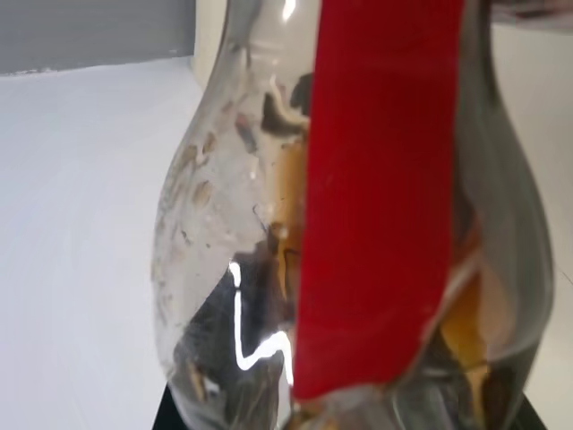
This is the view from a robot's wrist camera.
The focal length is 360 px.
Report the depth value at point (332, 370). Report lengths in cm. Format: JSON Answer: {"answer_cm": 7.1}
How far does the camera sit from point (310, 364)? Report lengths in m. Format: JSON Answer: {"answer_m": 0.072}
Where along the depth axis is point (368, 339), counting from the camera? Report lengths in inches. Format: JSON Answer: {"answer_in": 3.0}
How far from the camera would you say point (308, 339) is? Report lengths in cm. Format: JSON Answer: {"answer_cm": 7.5}
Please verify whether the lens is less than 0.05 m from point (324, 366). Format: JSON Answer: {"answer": false}
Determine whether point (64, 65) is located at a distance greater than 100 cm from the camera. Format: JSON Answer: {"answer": false}
